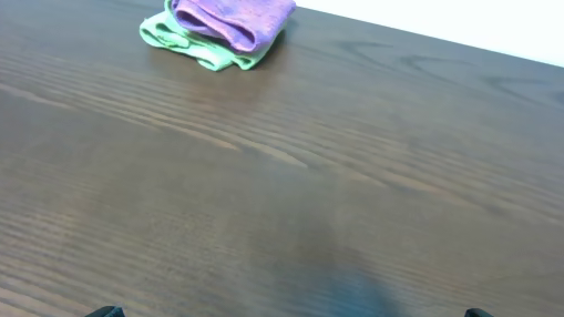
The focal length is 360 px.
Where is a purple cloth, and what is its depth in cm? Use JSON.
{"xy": [244, 21], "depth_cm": 37.5}
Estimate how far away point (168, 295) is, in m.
0.225
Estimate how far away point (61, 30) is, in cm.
41.4
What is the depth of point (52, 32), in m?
0.408
